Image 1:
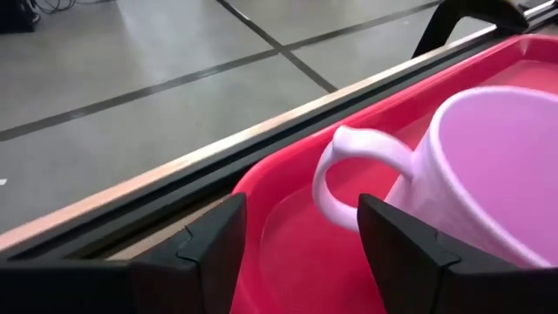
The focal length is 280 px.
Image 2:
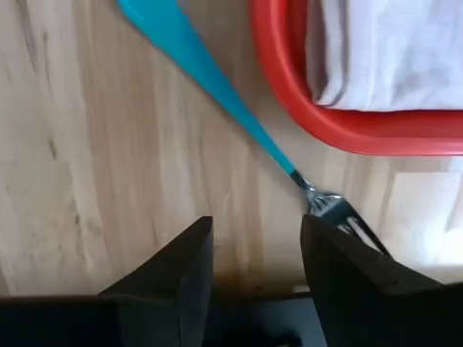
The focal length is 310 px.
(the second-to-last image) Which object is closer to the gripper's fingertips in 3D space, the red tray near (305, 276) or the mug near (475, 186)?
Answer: the red tray
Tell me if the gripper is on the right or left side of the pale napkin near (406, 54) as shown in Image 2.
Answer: left
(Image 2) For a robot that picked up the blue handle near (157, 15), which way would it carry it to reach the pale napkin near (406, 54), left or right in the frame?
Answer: right
